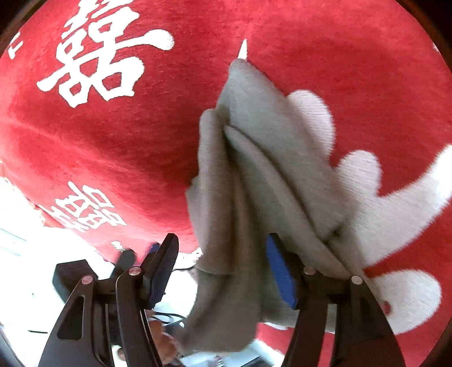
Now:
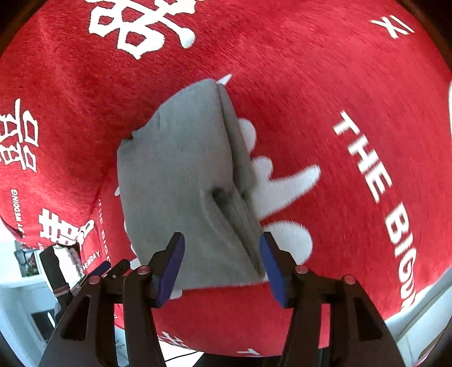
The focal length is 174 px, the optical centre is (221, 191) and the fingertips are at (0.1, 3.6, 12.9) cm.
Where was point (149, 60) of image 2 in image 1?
[146, 87]
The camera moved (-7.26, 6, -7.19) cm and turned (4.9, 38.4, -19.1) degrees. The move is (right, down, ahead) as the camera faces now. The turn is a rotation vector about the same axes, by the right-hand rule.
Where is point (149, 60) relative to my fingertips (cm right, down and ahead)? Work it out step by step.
Same point in image 1: (146, 87)
Lens distortion: noticeable, but triangulation still works here
Without the rotation = (146, 87) rotated by (-4.9, -38.4, 19.1) degrees = (9, -10)
Shift in x = 9 − 149 = -140 px
Pixels from centre = 9 − 221 = -212 px
Depth = (focal length × move right − pixels from centre × move ahead) ÷ shift = (174 × (-7.26) − (-212) × (-7.19)) ÷ (-140) = (-1263.24 − 1524.28) ÷ (-140) = -2787.52 ÷ (-140) = 19.9 cm
Right of the camera ≈ -11.4 cm
Down from the camera ≈ -20.7 cm
From the fingertips = (right, down, depth) − fingertips = (-11.4, -20.7, 19.9) − (0.1, 3.6, 12.9) = (-11.5, -24.3, 7.0) cm
If I closed now, would that point be between the fingertips? no
